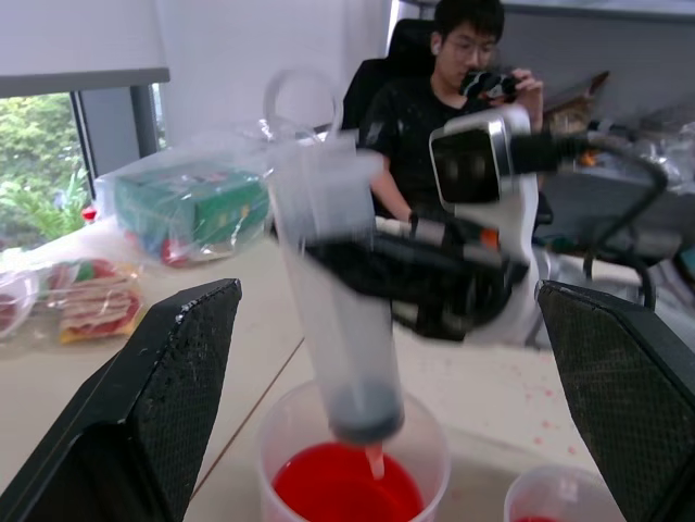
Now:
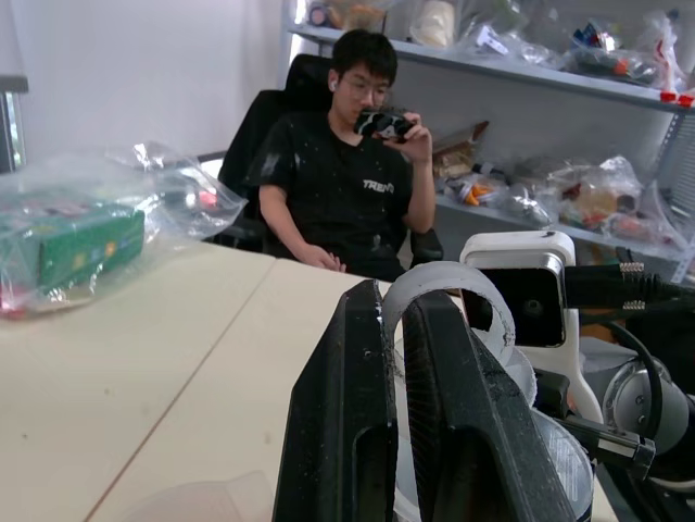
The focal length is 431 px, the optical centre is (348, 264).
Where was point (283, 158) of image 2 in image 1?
[387, 125]
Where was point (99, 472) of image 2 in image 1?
[254, 382]
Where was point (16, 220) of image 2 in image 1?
[176, 186]
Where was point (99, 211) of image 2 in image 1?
[236, 177]
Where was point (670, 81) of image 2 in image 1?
out of view
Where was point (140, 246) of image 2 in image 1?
[267, 209]
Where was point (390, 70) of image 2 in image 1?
[496, 26]
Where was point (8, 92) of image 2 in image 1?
[154, 83]
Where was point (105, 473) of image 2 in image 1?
[259, 383]
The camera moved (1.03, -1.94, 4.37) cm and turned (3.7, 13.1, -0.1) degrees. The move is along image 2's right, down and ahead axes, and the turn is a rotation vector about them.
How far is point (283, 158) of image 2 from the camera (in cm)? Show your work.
Same point in image 1: (387, 125)
Lens distortion: small
Without the rotation = (387, 125) rotated by (-3.7, -13.1, 0.1) degrees = (288, 155)
Shift in x = 288 - 283 = 5 px, too small to triangulate
Depth by eye ≈ 120.6 cm
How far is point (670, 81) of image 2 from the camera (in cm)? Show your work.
Same point in image 1: out of view, so can't triangulate
Depth by eye ≈ 129.6 cm
